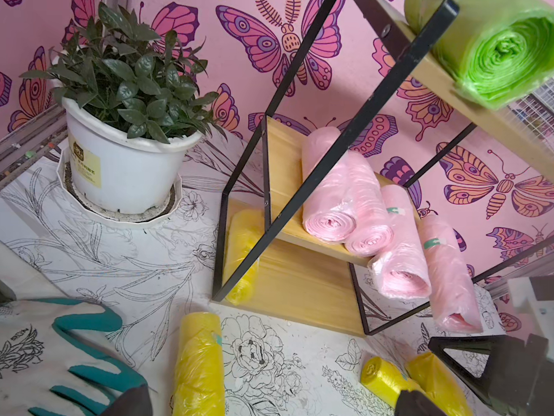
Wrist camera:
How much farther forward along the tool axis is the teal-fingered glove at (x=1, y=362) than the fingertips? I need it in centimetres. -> It's 11.3 centimetres.
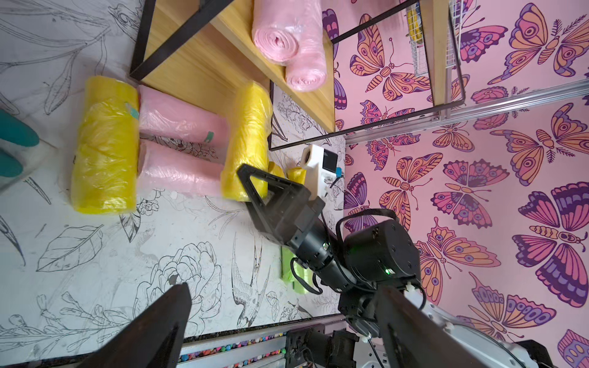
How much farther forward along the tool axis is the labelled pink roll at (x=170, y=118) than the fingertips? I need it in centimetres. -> It's 22.3 centimetres.
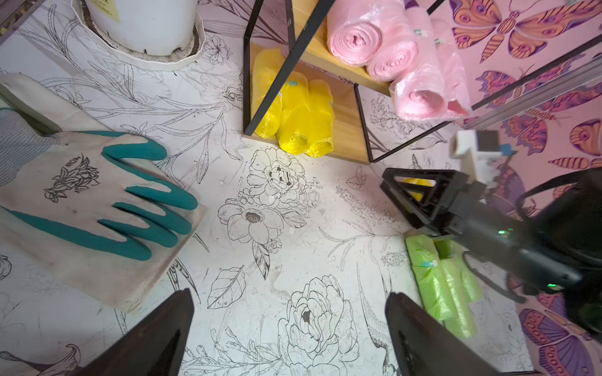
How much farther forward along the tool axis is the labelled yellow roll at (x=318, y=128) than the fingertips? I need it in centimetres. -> It's 29.5 centimetres.
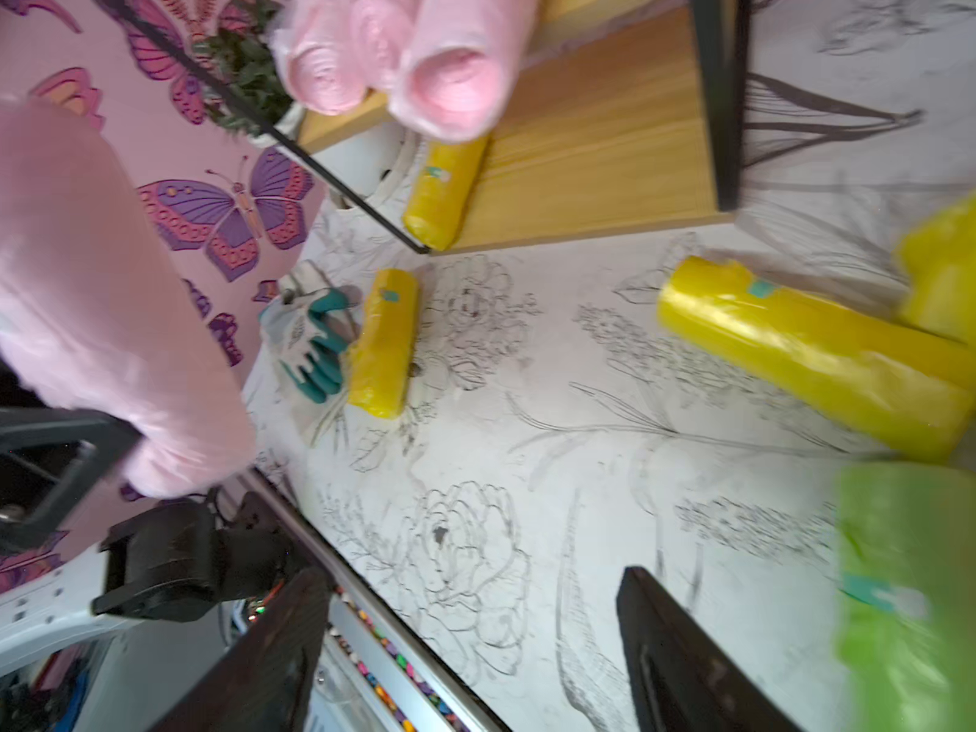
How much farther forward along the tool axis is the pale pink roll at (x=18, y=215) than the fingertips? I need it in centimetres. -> It's 5.3 centimetres.
